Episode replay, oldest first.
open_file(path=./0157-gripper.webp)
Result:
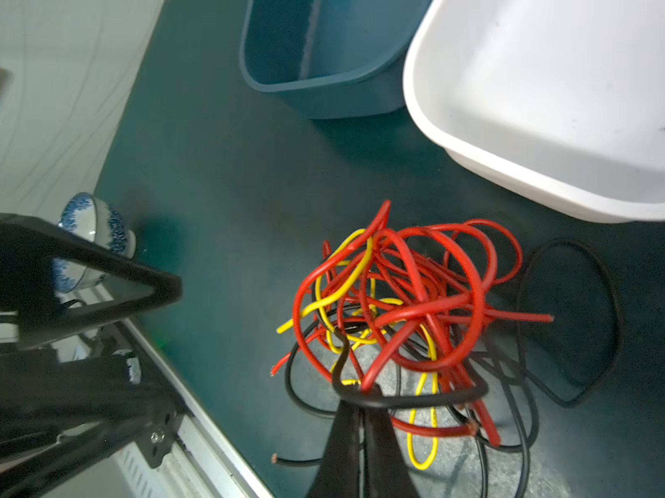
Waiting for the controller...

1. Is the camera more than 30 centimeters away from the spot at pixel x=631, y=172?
No
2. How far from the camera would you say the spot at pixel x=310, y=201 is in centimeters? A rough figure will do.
Roughly 26 centimeters
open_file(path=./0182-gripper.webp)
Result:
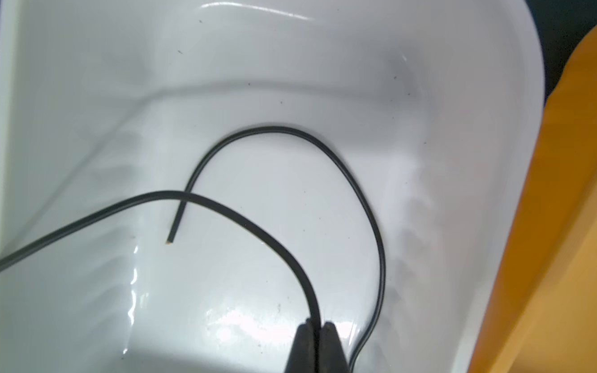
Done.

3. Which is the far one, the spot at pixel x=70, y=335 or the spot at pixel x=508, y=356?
The spot at pixel x=70, y=335
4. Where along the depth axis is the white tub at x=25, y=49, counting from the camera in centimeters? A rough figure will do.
Roughly 9 centimeters
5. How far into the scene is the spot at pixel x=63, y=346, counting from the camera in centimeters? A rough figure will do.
Roughly 14 centimeters
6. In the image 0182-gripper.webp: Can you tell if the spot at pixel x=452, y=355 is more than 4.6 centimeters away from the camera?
Yes
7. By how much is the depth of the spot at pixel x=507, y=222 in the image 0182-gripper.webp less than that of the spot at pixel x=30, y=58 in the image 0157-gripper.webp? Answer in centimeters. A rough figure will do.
35 centimeters
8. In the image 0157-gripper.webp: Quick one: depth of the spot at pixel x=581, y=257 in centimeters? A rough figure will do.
Roughly 15 centimeters
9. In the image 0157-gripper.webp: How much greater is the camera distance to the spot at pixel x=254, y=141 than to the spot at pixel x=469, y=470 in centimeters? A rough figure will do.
Roughly 15 centimeters
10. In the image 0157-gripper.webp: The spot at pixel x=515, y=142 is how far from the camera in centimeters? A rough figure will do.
Roughly 17 centimeters
